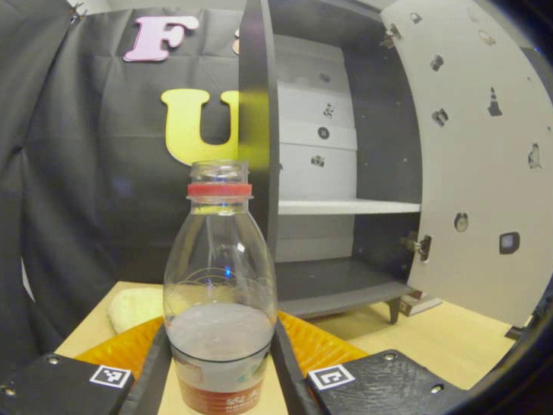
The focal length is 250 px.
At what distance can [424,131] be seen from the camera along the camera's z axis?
453 mm

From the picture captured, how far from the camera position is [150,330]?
10.4 centimetres

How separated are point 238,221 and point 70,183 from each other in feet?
2.509

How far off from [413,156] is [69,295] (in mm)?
1119

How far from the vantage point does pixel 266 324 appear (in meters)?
0.105

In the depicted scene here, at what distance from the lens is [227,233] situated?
102mm

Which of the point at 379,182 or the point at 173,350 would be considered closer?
the point at 173,350

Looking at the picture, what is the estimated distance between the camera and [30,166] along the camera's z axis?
0.474m

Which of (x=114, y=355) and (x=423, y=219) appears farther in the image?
(x=423, y=219)

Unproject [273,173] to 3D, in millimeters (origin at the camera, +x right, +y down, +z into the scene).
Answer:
(-4, -56, 359)

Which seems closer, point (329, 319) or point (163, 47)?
point (329, 319)

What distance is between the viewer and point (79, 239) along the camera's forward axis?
1.873ft

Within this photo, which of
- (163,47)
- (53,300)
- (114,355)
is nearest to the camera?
(114,355)

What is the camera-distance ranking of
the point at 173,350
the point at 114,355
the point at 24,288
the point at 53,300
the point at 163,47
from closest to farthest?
1. the point at 114,355
2. the point at 173,350
3. the point at 24,288
4. the point at 53,300
5. the point at 163,47

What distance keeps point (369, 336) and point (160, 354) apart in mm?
568

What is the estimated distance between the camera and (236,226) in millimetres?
105

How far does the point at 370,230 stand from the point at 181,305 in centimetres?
65.4

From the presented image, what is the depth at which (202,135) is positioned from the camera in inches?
28.36

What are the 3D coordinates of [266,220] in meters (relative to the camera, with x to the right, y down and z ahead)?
(-0.015, 0.023, 0.379)

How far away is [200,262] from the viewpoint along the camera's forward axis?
3.84 inches

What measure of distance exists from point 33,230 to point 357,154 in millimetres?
1107

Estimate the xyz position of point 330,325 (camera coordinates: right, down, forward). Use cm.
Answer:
(15.5, 33.9, 55.0)

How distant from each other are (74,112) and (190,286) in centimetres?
86.4
